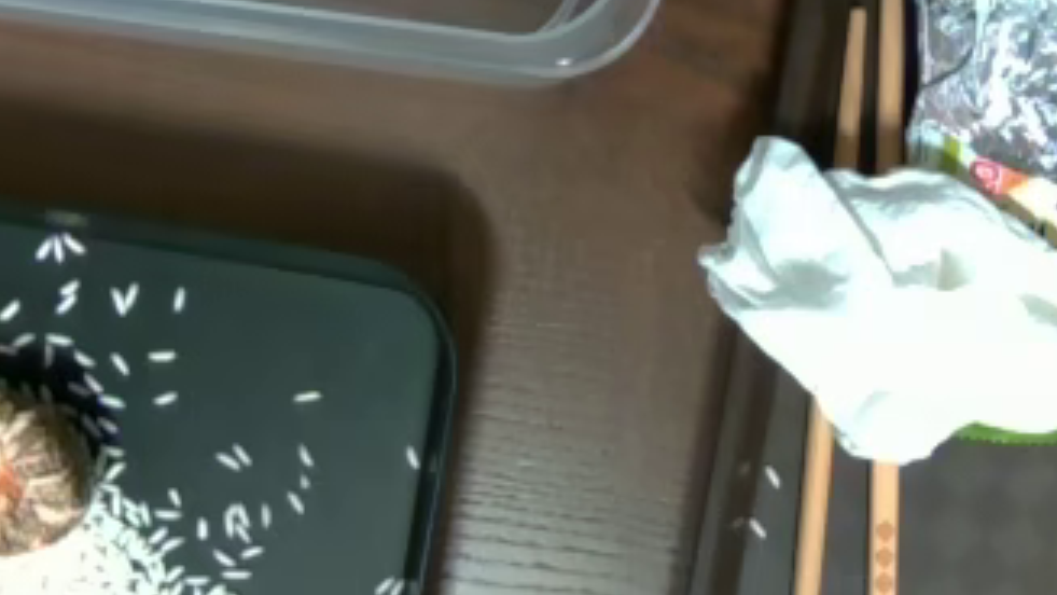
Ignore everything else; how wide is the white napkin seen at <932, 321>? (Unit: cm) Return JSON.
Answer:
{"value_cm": 6.3}
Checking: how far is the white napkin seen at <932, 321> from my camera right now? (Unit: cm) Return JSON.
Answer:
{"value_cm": 24.5}
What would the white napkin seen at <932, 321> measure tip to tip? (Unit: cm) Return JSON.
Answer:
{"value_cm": 9.8}
